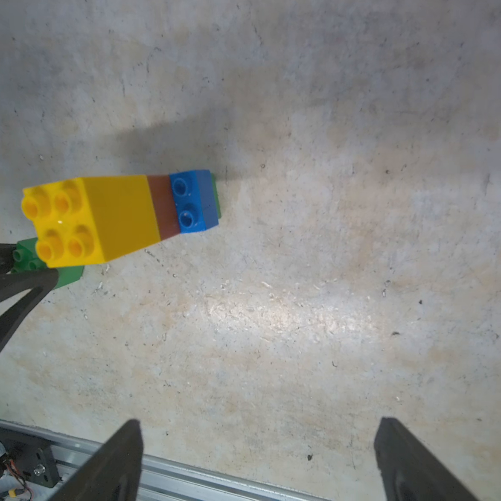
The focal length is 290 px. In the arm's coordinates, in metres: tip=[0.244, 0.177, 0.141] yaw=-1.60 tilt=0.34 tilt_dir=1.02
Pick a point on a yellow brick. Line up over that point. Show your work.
Yellow brick: at (91, 215)
Going straight down, the gripper lands at: (317, 280)
Error right in the picture ≈ -0.076 m
Error up in the picture ≈ 0.059 m
Picture right, in the arm's axes = (cos(yaw), sin(yaw)) = (cos(-1.60), sin(-1.60)) = (-0.029, -1.000)
Picture up, in the arm's axes = (-sin(yaw), cos(yaw)) = (1.000, -0.029)
Move = error right × picture right + error up × picture up = -0.076 × (-0.029, -1.000) + 0.059 × (1.000, -0.029) = (0.061, 0.074) m
New position = tip + move = (0.244, 0.177) + (0.061, 0.074) = (0.305, 0.251) m
Distance to move = √(0.061² + 0.074²) = 0.096 m
Lined up already (within 0.02 m)? 0.096 ≥ 0.02, so no
